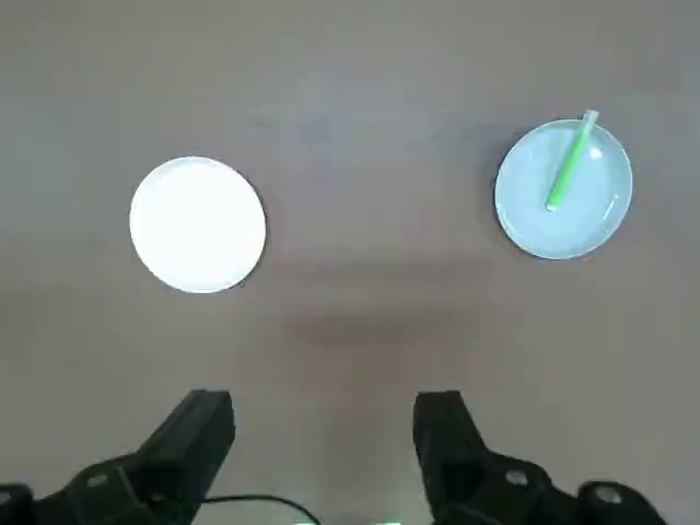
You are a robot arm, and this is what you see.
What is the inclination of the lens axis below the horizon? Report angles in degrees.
81 deg
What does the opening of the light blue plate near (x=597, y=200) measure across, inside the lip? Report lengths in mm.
171 millimetres
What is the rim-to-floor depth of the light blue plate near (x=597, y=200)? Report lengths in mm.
11 millimetres
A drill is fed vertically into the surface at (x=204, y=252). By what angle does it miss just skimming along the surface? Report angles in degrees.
89 deg
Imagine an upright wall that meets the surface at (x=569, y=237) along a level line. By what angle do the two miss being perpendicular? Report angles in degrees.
8 deg
